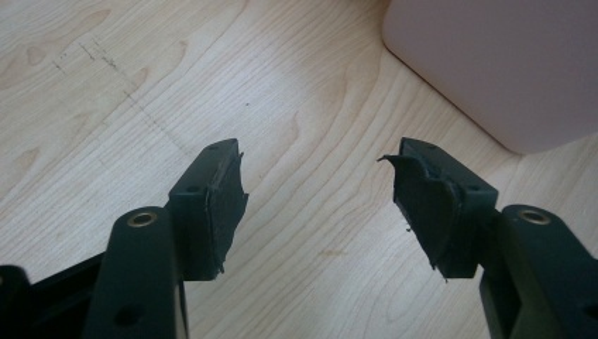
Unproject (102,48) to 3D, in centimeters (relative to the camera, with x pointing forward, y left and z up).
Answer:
(21.1, 13.7, 8.4)

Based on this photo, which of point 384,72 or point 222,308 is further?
point 384,72

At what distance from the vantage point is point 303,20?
235 mm

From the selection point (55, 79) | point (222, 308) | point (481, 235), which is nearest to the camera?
point (481, 235)

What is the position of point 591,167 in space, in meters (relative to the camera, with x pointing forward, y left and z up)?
(0.221, -0.212, 0.002)

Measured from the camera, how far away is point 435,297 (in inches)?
7.27

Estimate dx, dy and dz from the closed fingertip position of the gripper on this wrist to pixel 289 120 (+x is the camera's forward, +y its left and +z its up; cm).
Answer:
(10.1, 1.1, 2.9)

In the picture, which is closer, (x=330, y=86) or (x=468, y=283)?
(x=468, y=283)

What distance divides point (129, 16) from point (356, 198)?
0.683 feet

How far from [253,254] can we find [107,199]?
0.093 m

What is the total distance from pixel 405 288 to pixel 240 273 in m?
0.099

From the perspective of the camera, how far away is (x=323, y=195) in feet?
0.644

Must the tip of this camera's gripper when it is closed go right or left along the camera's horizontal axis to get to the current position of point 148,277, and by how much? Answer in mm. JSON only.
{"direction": "left", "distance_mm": 33}

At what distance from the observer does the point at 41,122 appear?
192 millimetres

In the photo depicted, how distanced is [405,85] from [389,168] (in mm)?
67

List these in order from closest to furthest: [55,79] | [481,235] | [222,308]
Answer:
[481,235] → [222,308] → [55,79]

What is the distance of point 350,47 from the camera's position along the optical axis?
0.759ft

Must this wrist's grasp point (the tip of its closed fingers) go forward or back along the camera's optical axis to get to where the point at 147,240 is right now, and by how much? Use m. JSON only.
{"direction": "back", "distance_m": 0.041}

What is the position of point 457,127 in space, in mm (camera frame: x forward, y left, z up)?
(220, -114, 30)

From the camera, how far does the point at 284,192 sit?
0.637ft

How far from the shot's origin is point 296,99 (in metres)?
0.214

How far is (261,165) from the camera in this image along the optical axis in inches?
7.79

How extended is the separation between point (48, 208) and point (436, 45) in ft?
0.849

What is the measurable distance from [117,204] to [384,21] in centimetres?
21.6

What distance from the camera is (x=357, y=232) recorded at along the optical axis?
0.191 meters

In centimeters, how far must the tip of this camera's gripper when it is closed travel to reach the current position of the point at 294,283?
10.2

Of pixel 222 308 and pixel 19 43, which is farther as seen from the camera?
pixel 19 43
